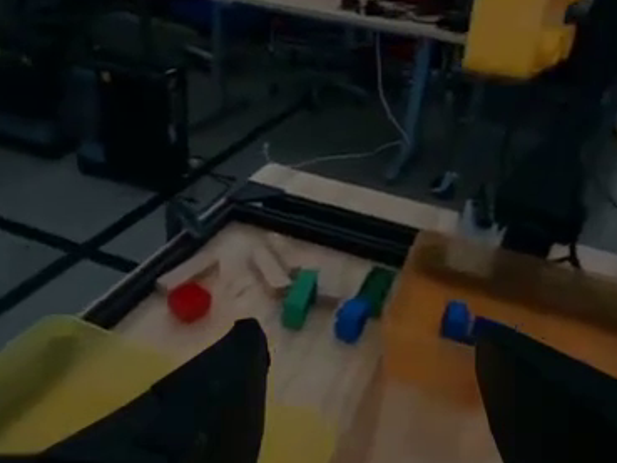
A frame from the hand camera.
**Question:** If I'm looking through this camera, how far away is the point at 485,350? Measure in meters. Tell me briefly.
**Answer:** The camera is 0.10 meters from the point at 485,350.

**Question:** Estimate the distance that separates the point at 445,101 and the held brick @ 519,12. Measure in meters. Tell me briefly.
**Answer:** About 3.58 meters.

**Question:** please estimate depth for the held brick @ 519,12
Measure in meters. Tell me briefly.
**Answer:** Depth: 0.15 meters.

**Question:** What is the direct line distance between the point at 362,45 and the point at 485,350? Measure in meters. Tell me briefly.
**Answer:** It's about 3.90 meters.

**Question:** Along the viewing direction, how far away is the point at 591,30? Measure in meters. Tell me briefly.
**Answer:** Estimated at 0.52 meters.

**Question:** Which is nearest the camera out of the point at 81,127 and the point at 362,45? Tell me briefly.
**Answer:** Pretty sure it's the point at 81,127.

**Question:** How far does the camera sit from the point at 445,101? Measure in meters. Tell me briefly.
**Answer:** Roughly 3.54 meters.

